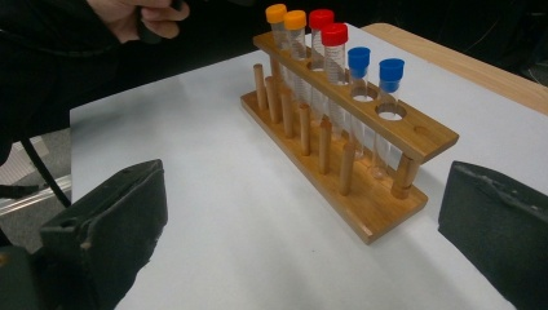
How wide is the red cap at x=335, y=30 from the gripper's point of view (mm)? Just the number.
20
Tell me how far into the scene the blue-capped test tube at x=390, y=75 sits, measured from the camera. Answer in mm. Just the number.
192
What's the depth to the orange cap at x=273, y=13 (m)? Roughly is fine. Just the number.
0.28
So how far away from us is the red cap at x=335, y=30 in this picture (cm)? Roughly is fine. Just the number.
21
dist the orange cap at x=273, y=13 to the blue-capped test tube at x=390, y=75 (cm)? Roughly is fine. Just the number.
15
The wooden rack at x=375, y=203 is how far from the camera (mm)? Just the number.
238
